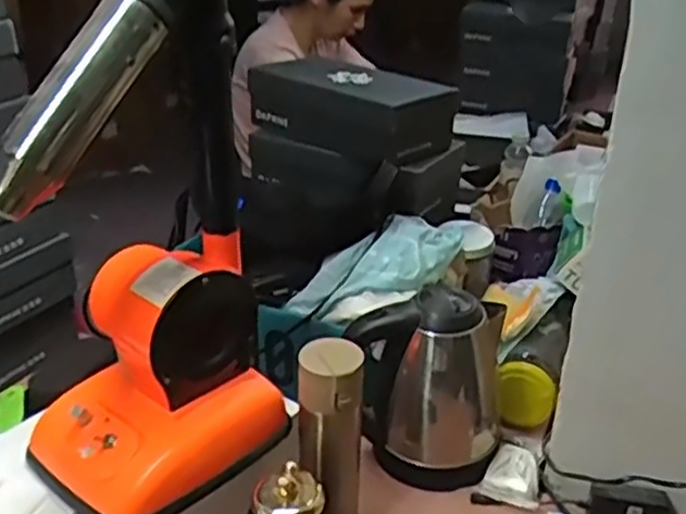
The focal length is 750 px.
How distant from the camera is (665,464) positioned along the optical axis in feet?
2.662

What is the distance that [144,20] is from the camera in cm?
58.7

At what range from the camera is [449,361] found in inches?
35.49

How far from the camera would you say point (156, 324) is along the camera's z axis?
69.7cm

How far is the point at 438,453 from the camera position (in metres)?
0.908

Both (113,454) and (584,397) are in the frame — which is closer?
(113,454)

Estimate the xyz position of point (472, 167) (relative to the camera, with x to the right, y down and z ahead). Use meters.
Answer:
(0.319, -0.219, 1.832)

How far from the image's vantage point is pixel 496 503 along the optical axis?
872 millimetres

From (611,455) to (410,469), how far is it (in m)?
0.236

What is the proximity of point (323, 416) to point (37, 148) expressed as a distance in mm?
354

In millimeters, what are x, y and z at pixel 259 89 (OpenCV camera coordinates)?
(-127, -257, 1168)

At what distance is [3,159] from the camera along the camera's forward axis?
0.570 m

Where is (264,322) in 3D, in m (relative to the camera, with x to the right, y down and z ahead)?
(-0.102, 0.086, 1.008)

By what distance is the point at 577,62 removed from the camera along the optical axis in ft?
6.526

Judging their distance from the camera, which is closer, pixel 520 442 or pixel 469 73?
pixel 520 442

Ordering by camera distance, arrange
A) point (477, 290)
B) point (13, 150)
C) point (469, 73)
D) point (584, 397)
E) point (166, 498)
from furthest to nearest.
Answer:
1. point (469, 73)
2. point (477, 290)
3. point (584, 397)
4. point (166, 498)
5. point (13, 150)

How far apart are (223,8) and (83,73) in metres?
0.130

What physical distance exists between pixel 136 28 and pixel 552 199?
2.799ft

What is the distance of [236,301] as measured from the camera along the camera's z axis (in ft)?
2.438

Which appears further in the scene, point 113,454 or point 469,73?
point 469,73

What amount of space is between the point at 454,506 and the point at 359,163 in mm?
496

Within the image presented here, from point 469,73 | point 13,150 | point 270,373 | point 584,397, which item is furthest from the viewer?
point 469,73

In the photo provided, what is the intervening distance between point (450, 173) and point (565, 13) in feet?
2.871
